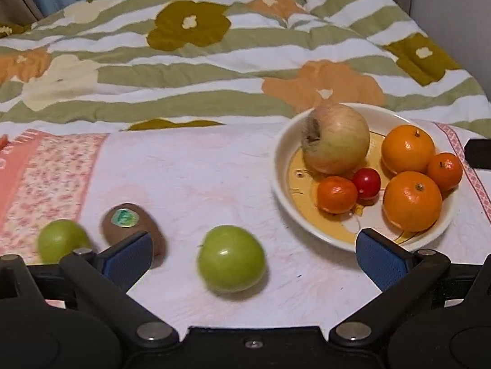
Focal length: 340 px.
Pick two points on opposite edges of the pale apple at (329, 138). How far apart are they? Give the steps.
Real span: about 7.0 cm
Edge pixels: (301, 136), (370, 141)
Span in pixels = sqrt((370 - 301)^2 + (141 - 136)^2) = 69 px
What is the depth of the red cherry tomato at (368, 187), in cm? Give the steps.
Real span: about 3.4 cm
Edge pixels: (362, 167), (373, 200)
Span in pixels = sqrt((373 - 362)^2 + (200 - 167)^2) = 35 px
Depth = focal length * real span / span in pixels = 340 * 3.4 / 35 = 33.0 cm
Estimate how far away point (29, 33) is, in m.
1.072
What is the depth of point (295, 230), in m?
0.315
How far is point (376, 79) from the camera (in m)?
0.774
